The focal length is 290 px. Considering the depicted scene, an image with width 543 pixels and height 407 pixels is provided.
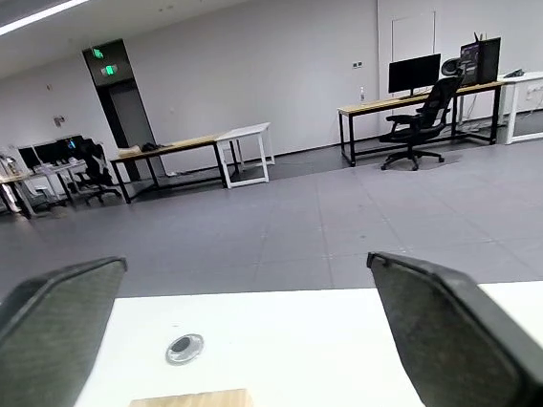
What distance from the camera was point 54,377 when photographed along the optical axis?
0.191 feet

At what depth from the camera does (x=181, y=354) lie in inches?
13.80

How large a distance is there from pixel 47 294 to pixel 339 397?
0.292 m

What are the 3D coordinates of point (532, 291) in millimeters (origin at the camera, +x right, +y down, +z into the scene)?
(303, 103, 341)

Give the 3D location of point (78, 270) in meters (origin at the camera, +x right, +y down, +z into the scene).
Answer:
(-0.049, 0.017, 0.071)

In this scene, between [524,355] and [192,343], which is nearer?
[524,355]

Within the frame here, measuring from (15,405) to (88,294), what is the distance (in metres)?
0.028

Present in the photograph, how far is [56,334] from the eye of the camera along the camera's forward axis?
0.060 m

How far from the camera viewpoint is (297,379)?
294 millimetres

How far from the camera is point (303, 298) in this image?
0.404 meters

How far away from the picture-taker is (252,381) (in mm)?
298

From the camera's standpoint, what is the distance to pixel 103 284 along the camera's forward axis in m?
0.081

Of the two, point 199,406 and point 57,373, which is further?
point 199,406

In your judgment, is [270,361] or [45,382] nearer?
[45,382]

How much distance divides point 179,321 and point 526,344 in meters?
0.426

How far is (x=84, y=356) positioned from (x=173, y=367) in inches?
12.49

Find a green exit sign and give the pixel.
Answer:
(98, 53)

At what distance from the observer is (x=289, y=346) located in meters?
0.336
